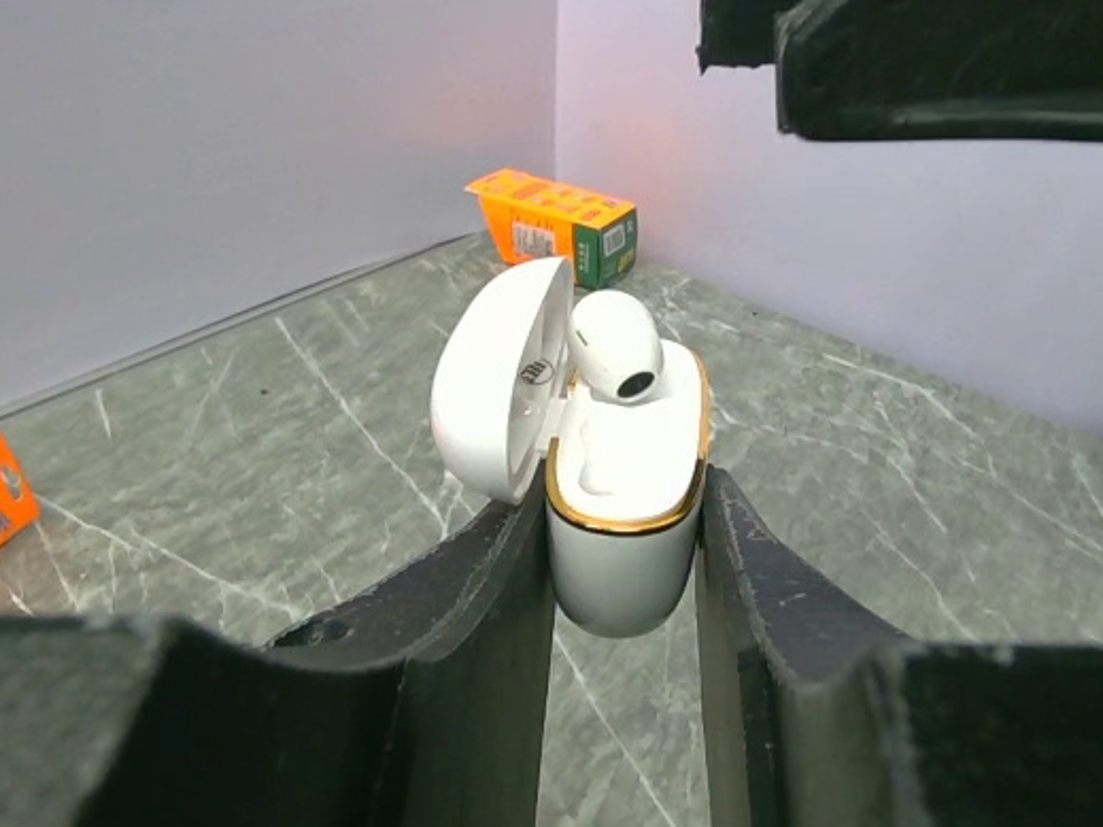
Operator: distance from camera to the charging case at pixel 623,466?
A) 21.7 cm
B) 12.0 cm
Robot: B) 12.0 cm
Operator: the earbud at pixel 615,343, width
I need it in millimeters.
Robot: 15 mm
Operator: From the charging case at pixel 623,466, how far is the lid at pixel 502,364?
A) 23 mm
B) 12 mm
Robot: A) 23 mm
